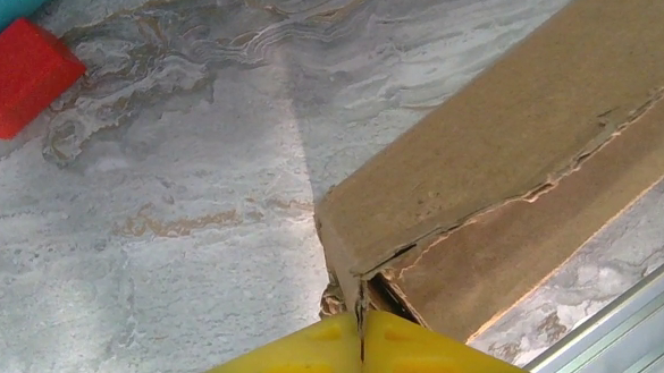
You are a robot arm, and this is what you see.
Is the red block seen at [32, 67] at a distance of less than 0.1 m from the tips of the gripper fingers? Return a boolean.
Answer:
False
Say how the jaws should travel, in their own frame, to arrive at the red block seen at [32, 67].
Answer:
0.168 m to the left, 0.022 m up and 0.155 m forward
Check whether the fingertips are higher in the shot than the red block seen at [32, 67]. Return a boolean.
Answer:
False
